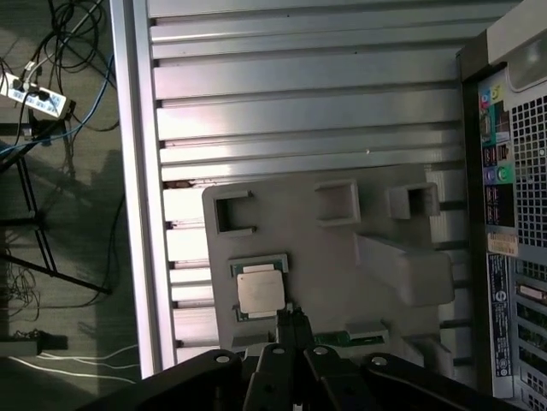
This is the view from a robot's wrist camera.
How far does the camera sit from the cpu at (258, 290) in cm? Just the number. 31.5
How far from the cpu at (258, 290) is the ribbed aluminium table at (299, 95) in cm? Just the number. 19.2
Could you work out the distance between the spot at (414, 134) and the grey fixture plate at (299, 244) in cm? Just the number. 15.7
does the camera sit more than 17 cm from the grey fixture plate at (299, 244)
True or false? true
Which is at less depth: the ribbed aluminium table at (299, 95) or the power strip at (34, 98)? ribbed aluminium table
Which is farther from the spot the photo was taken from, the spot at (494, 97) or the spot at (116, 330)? spot at (116, 330)
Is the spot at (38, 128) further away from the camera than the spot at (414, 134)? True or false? true
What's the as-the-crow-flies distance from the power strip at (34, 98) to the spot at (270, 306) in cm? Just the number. 123.2
